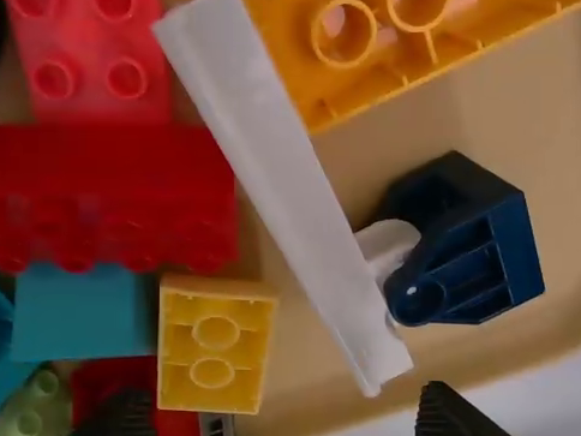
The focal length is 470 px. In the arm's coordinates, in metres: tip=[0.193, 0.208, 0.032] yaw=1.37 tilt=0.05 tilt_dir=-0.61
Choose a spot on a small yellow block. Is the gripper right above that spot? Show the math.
Small yellow block: at (215, 345)
Spot straight below the gripper: (289, 305)
Error right in the image ≈ -0.021 m
Error up in the image ≈ -0.011 m
Image right, in the arm's axes = (cos(yaw), sin(yaw)) = (cos(1.37), sin(1.37)) = (0.199, 0.980)
Image up, in the arm's axes = (-sin(yaw), cos(yaw)) = (-0.980, 0.199)
Move = error right · image right + error up · image up = -0.021 · (0.199, 0.980) + (-0.011) · (-0.980, 0.199) = (0.007, -0.023) m
Target = tip + move = (0.193, 0.208) + (0.007, -0.023) = (0.200, 0.185) m
Length of the move = √(0.007² + (-0.023)²) = 0.024 m
Lined up (within 0.02 m)? 0.024 ≥ 0.02, so no
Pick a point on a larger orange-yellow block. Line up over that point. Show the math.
Larger orange-yellow block: at (408, 25)
Spot straight below the gripper: (289, 305)
Error right in the image ≈ 0.025 m
Error up in the image ≈ 0.068 m
Image right, in the arm's axes = (cos(yaw), sin(yaw)) = (cos(1.37), sin(1.37)) = (0.199, 0.980)
Image up, in the arm's axes = (-sin(yaw), cos(yaw)) = (-0.980, 0.199)
Move = error right · image right + error up · image up = 0.025 · (0.199, 0.980) + 0.068 · (-0.980, 0.199) = (-0.062, 0.038) m
Target = tip + move = (0.193, 0.208) + (-0.062, 0.038) = (0.131, 0.246) m
Length of the move = √((-0.062)² + 0.038²) = 0.073 m
Already lined up (within 0.02 m)? 0.073 ≥ 0.02, so no
